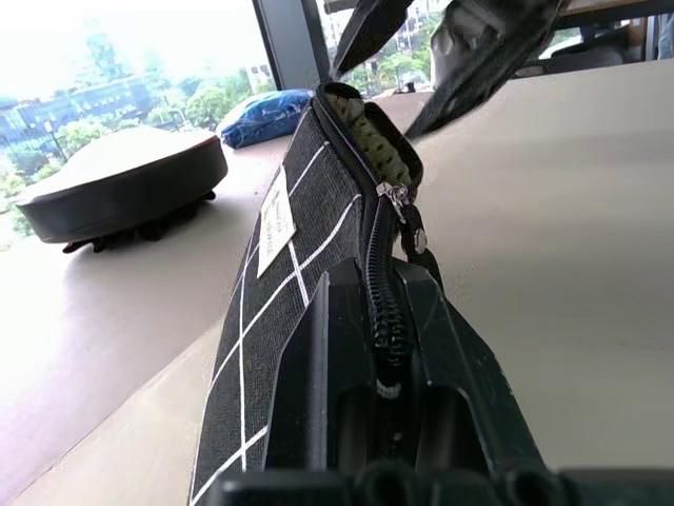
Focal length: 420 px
1. Is distance camera to the white label at (276, 220) smaller than 7 cm?
no
2. Which is the closer of the two, pixel (62, 423) or pixel (110, 353)?
The nearer to the camera, of pixel (62, 423) and pixel (110, 353), is pixel (62, 423).
3. Estimate how far pixel (86, 181) lies from pixel (281, 214) in the physical scene. No need to be exact.
Taking depth into account, pixel (281, 214) and pixel (86, 181) are 25 cm apart.
4. When you look at this picture and think about how far things are from the camera, which would you say is nearer, pixel (147, 381) or pixel (170, 197)?
Out of pixel (147, 381) and pixel (170, 197), closest to the camera is pixel (147, 381).
5. Guess how far pixel (281, 214) is from the lens. No need to be exact.
The distance between the lens and pixel (281, 214) is 17 cm.
6. What is the true 3D distance from the white label at (276, 220) to pixel (170, 197)? No need to be exact.
The segment joining the white label at (276, 220) and pixel (170, 197) has a length of 23 cm.
7. Does pixel (86, 181) appear closer to the camera than pixel (340, 232) in this picture?
no
8. I'd like to know the distance between pixel (340, 232) and pixel (110, 353). No need to be exact.
The actual distance between pixel (340, 232) and pixel (110, 353) is close to 20 cm.
